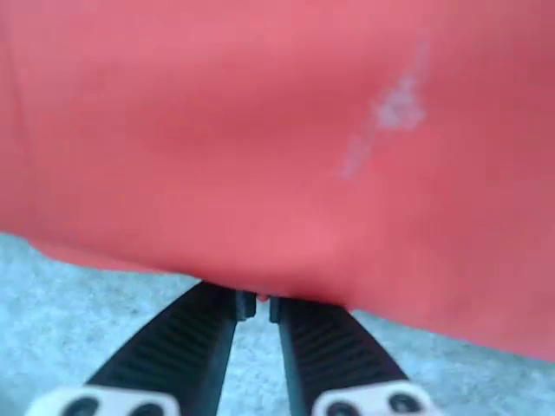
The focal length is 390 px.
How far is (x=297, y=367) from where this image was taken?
0.088 metres

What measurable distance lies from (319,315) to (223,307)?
0.027m

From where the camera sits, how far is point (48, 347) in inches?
6.11

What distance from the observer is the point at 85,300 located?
136 millimetres

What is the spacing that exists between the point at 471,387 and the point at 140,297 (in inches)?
4.83

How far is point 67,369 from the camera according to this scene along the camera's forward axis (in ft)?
0.535

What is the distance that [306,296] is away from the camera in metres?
0.121

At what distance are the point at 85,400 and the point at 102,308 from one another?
0.072 m

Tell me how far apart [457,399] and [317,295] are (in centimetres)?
7.6

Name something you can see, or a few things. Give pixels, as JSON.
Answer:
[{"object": "red shirt", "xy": [261, 130]}]

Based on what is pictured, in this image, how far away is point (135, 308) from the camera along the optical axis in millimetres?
135

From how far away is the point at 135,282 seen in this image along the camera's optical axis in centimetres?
12.7

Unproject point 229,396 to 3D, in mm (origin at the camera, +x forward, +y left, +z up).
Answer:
(162, 23, -78)

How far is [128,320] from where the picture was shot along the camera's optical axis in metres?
0.139

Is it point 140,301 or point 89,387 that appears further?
point 140,301

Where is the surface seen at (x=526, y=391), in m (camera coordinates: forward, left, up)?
(0.142, -0.088, -0.067)

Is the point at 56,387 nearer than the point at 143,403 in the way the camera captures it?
No

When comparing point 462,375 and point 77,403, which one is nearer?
point 77,403
